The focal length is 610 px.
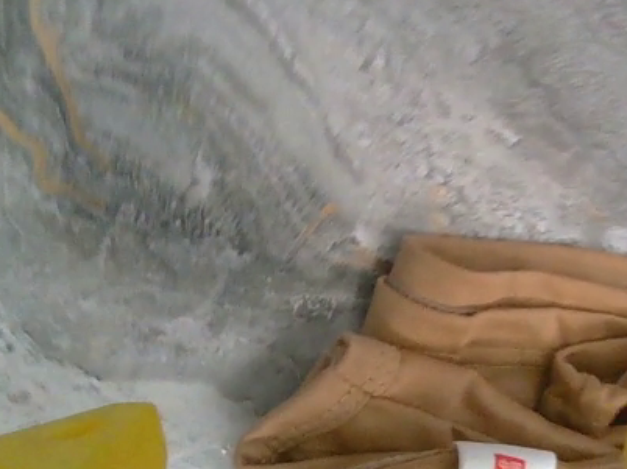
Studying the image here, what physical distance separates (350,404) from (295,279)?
32 mm

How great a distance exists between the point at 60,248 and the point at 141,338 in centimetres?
2.7

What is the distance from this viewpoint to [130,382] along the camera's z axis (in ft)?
0.481

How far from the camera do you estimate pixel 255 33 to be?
5.47 inches

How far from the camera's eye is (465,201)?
0.528 ft

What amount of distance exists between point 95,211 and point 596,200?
0.135 metres

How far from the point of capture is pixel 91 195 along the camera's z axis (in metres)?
0.137

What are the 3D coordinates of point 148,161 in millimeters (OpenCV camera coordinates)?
(-36, -16, 139)

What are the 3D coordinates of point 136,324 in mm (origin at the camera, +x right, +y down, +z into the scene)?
(-40, 20, 145)

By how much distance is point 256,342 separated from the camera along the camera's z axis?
0.502ft

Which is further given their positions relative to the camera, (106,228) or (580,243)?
(580,243)

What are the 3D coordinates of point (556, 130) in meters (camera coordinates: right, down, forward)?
(0.068, -0.029, 0.164)

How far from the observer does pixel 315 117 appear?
0.480 feet

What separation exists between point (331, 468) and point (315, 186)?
0.215ft

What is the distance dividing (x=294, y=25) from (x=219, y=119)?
2.8cm

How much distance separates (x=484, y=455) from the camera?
0.441 ft

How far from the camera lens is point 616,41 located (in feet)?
0.539

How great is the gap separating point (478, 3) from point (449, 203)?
0.171ft

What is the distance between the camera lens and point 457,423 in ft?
0.510

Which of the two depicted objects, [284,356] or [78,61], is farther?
[284,356]
